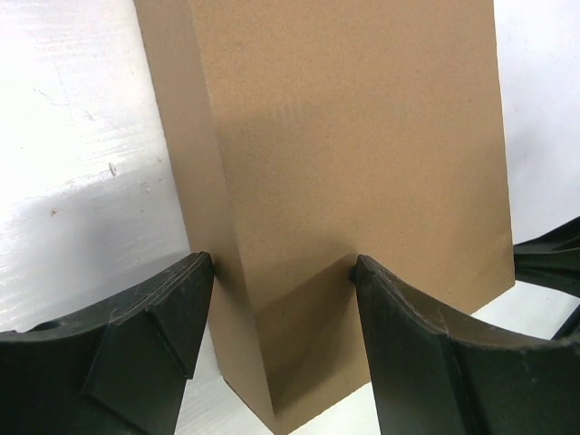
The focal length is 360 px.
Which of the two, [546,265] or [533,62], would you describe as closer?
[546,265]

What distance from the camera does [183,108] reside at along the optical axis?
13.8 centimetres

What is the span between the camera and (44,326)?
0.074 meters

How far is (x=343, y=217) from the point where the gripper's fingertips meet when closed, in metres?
0.031

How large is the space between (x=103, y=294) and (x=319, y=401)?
10.5 cm

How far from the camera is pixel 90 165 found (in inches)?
5.95

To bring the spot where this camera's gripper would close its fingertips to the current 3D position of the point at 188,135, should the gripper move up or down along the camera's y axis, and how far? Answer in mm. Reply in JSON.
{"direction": "up", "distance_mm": 50}

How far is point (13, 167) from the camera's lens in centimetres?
13.7

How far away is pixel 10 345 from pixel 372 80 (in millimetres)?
152

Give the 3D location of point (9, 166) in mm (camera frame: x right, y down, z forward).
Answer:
(-111, -21, 136)

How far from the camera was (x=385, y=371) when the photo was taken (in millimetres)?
99

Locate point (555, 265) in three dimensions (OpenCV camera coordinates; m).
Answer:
(0.164, 0.028, 0.221)

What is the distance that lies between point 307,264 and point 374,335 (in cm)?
4.0

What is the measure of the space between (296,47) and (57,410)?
0.425 feet

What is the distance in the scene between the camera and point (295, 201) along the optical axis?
137 mm

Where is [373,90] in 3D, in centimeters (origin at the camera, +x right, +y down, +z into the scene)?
(3.5, -5.8, 15.5)

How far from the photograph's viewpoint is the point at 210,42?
117 mm

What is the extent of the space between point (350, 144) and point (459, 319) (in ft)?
0.294

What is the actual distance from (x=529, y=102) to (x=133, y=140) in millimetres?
376

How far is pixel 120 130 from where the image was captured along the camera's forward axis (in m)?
0.157

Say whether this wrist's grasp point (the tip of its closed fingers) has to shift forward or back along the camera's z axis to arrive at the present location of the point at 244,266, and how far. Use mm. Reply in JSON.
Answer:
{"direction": "back", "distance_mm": 22}

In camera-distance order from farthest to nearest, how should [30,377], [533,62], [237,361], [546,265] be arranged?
[533,62], [546,265], [237,361], [30,377]

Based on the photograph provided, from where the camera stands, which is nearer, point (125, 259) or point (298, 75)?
point (298, 75)

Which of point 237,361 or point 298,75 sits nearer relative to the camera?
point 298,75

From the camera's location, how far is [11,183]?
13.7 centimetres

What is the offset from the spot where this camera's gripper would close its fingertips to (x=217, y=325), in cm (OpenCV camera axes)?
(-3.2, 3.4, 1.9)

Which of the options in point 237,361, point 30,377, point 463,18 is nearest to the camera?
point 30,377
